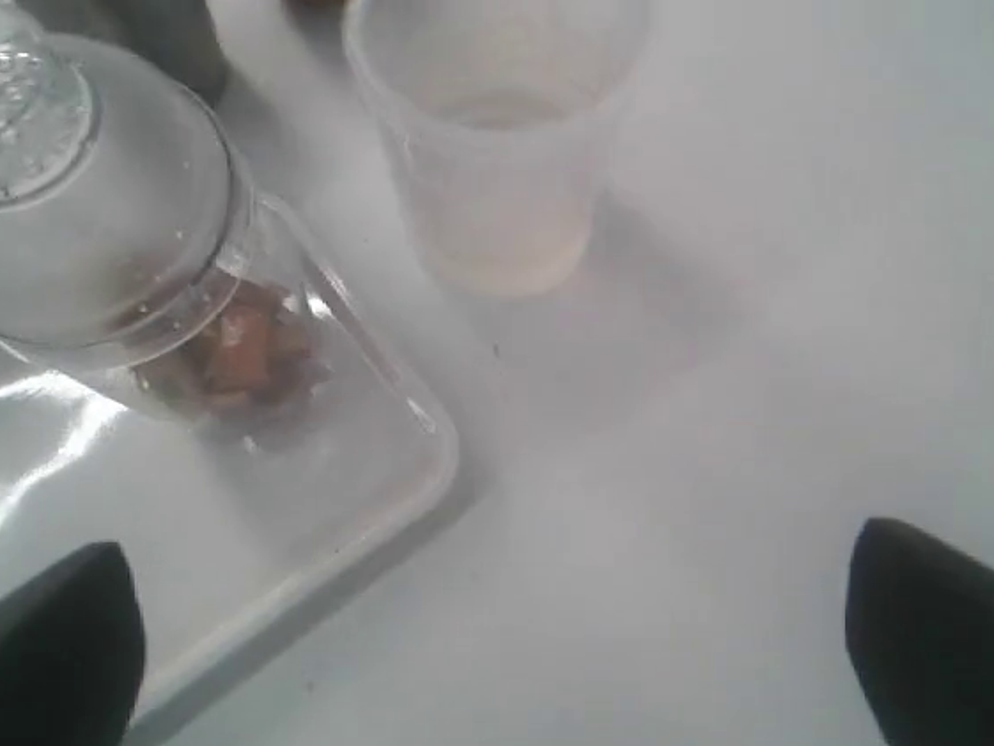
Quick check: fingertips to the capped cup seen at x=100, y=231, along the approach axis, how far? In mm, please.
Answer: 119 mm.
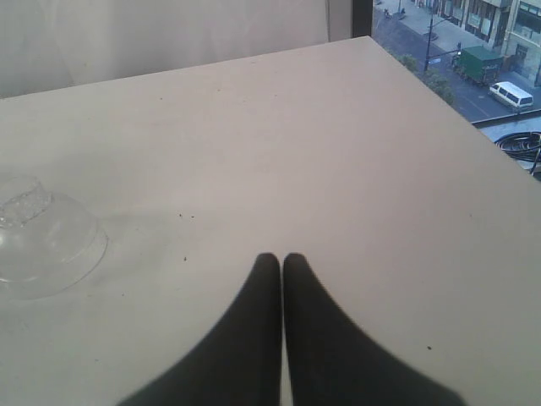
Quick check: fingertips to the cap, along the approach axis, how far? In mm, please.
Answer: 217 mm.
